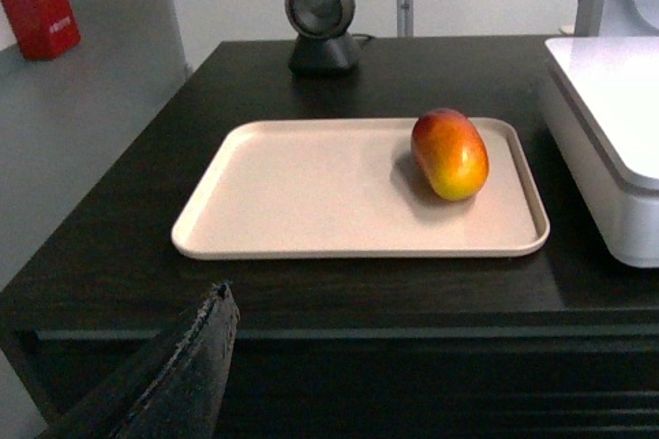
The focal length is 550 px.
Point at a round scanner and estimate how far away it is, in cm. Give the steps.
Pixel: (321, 21)
Edge pixels: (291, 23), (351, 20)
Apparent span = sqrt((351 - 291)^2 + (23 - 20)^2) = 60 px
Actual span ≈ 8.0 cm
Depth = focal length * actual span / apparent span = 550 * 8.0 / 60 = 73.3 cm
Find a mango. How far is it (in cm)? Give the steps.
Pixel: (449, 156)
Edge pixels: (420, 170), (483, 139)
Apparent span = sqrt((483 - 420)^2 + (170 - 139)^2) = 70 px
Actual span ≈ 6.1 cm
Depth = focal length * actual span / apparent span = 550 * 6.1 / 70 = 47.9 cm
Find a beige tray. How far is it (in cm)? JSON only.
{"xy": [298, 199], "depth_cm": 49.4}
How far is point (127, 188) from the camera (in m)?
0.519
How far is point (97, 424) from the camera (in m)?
0.066
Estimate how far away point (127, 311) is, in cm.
38.7
